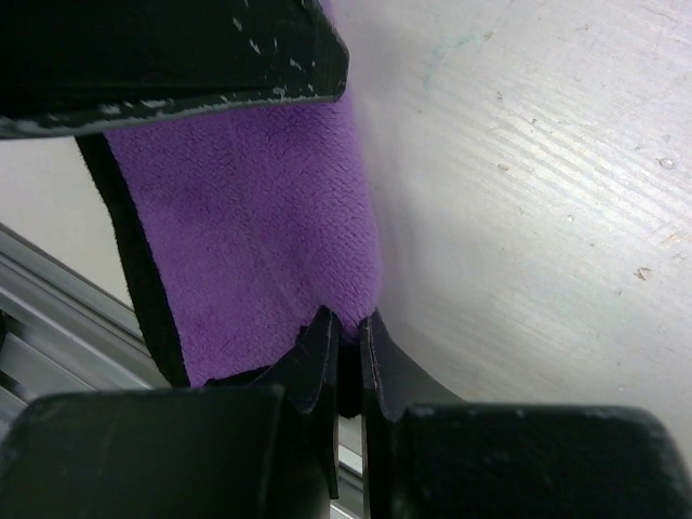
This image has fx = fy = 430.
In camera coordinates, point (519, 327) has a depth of 15.1 centimeters.
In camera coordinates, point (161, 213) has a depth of 16.5 centimeters.
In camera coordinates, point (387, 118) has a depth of 15.3 centimeters.
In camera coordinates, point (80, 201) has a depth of 18.8 centimeters.
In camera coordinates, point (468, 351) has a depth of 15.7 centimeters.
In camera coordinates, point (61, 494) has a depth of 2.9 centimeters.
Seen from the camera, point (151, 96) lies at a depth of 7.1 centimeters.
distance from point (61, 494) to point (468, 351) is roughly 14.3 centimeters
